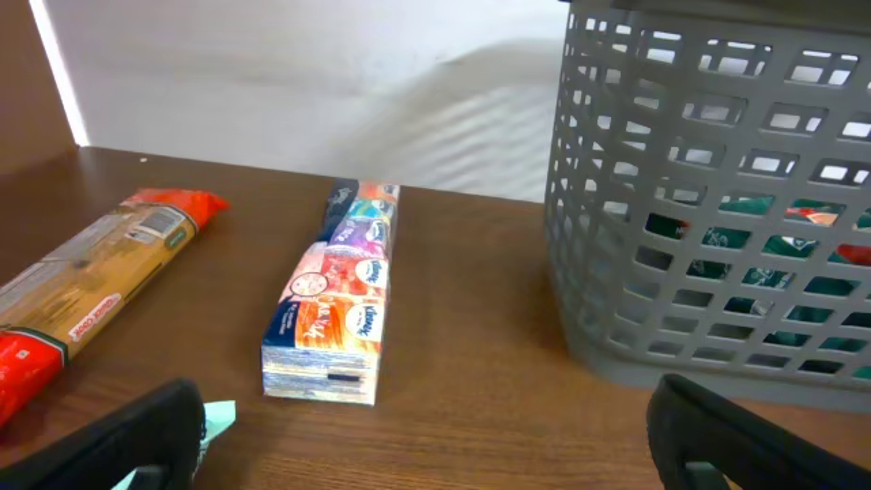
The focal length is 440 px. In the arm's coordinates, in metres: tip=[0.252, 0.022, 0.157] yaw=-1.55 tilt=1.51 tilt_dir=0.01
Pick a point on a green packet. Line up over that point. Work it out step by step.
Green packet: pixel (219, 409)
Going straight down, the gripper lands: below the image
Error right in the image ≈ -0.104 m
Error up in the image ≈ 0.098 m
Image right, in the arm's axes = (cos(yaw), sin(yaw)) = (cos(-1.55), sin(-1.55)) = (0.021, -1.000)
Image up, in the arm's axes = (-sin(yaw), cos(yaw)) = (1.000, 0.021)
Move = error right × image right + error up × image up = -0.104 × (0.021, -1.000) + 0.098 × (1.000, 0.021) = (0.096, 0.106) m
New position = tip + move = (0.252, 0.022) + (0.096, 0.106) = (0.348, 0.128) m
Length of the move = √(0.096² + 0.106²) = 0.143 m
Lined up before the move (within 0.02 m)? 0.143 ≥ 0.02, so no
